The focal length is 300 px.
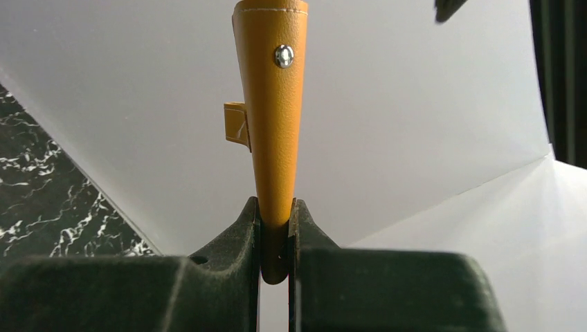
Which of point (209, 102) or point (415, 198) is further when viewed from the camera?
point (415, 198)

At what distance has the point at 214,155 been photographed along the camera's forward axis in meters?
0.656

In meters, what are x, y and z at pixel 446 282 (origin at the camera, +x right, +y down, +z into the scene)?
(0.016, 0.012, 0.032)

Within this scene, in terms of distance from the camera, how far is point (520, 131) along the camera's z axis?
0.716 m

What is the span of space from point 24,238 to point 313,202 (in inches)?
20.67

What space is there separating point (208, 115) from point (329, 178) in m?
0.300

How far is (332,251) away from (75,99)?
69.1cm

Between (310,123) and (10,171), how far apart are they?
509 millimetres

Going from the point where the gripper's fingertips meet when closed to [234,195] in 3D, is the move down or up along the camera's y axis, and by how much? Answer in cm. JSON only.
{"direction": "down", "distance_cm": 4.4}

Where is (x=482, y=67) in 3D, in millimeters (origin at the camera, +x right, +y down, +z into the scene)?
(401, -216, 630)

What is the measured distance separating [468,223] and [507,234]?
8.1 cm

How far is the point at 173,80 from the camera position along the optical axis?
579 mm

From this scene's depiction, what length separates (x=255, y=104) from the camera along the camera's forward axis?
0.098 m

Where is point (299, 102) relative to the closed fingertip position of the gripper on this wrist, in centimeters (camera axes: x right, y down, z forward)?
(1.0, -4.0, -4.8)

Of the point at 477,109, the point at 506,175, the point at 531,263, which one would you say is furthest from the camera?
the point at 506,175

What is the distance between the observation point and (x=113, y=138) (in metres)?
0.606

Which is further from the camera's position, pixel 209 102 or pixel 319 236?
pixel 209 102

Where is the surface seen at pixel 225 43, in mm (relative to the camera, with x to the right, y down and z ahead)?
(-130, -238, 567)

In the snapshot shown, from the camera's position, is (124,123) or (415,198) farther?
(415,198)

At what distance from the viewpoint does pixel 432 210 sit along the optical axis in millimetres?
761

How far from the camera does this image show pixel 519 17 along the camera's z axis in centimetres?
59.7

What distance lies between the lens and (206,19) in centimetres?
54.5

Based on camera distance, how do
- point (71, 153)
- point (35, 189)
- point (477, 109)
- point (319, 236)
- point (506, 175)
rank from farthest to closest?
point (506, 175) > point (477, 109) > point (71, 153) > point (35, 189) > point (319, 236)

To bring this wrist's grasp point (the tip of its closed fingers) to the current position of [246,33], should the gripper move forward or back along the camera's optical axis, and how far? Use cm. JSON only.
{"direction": "back", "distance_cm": 6.1}

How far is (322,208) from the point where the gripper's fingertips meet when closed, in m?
0.593

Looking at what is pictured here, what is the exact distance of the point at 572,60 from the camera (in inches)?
67.49

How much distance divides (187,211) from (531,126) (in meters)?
0.846
